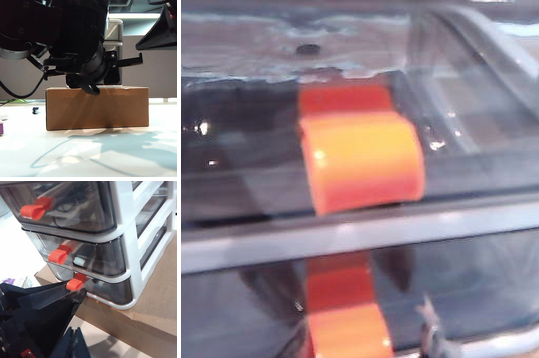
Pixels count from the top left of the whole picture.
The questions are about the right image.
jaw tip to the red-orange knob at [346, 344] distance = 0.5 centimeters
